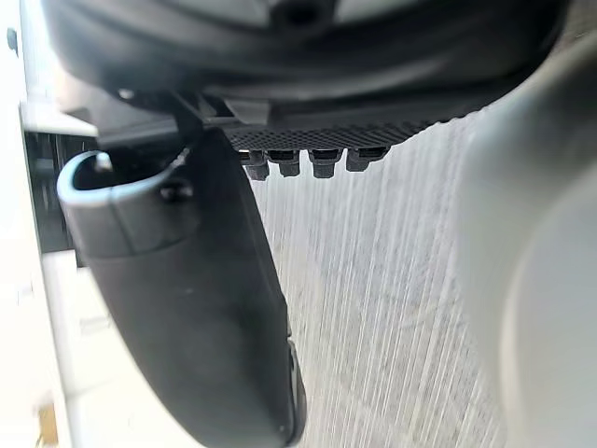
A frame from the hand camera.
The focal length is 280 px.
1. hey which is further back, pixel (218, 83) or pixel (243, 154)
It's pixel (243, 154).
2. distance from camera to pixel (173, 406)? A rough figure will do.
Pixel (173, 406) sits about 0.06 m away.
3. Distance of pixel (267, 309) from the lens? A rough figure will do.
The camera is 0.06 m from pixel (267, 309).
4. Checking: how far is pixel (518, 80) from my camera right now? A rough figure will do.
Somewhere near 0.06 m.
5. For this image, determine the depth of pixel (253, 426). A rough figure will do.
About 0.07 m.
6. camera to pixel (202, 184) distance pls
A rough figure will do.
The depth is 0.05 m.
